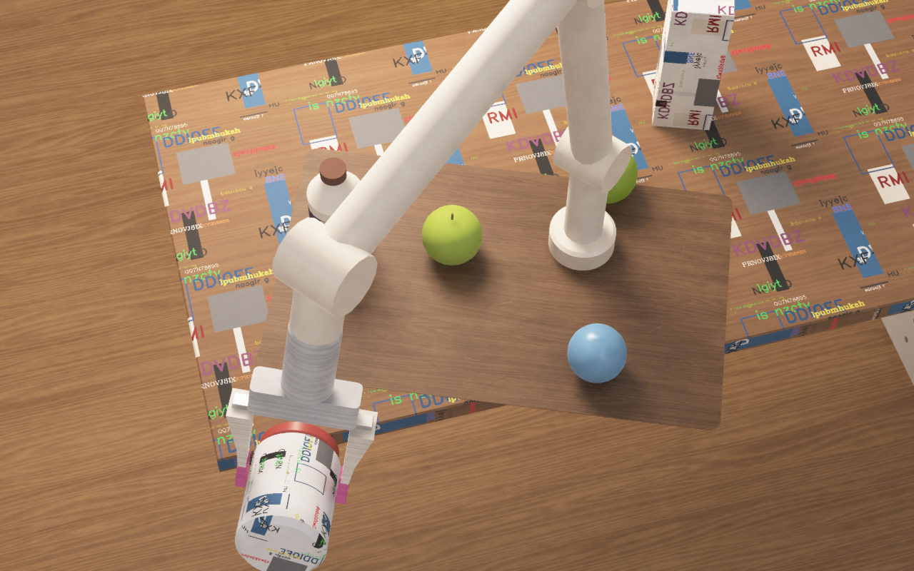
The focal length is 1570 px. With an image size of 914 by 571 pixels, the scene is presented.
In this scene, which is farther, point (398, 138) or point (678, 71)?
point (678, 71)

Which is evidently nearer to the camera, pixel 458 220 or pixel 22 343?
pixel 458 220

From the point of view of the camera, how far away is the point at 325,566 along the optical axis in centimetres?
252.3

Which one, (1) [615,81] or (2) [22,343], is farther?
(2) [22,343]

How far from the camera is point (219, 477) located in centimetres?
260.7

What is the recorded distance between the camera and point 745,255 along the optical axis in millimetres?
1876

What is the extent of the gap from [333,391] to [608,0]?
76.60 inches

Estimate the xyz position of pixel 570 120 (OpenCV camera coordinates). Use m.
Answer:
(0.118, -0.172, 1.641)

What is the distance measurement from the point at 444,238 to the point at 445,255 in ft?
0.068

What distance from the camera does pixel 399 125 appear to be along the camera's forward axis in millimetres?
1981

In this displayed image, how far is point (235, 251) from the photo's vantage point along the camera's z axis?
1.875m

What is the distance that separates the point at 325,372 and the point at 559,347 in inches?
19.22

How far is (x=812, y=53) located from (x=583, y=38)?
675 millimetres

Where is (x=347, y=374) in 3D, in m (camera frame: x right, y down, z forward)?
(-0.124, 0.101, 1.784)

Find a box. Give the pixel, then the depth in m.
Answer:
[691, 62], 1.876 m

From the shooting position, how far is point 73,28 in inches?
123.80

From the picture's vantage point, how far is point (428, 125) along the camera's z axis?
1.332m

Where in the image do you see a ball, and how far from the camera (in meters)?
(597, 352), 1.729 meters

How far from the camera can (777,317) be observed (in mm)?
1829
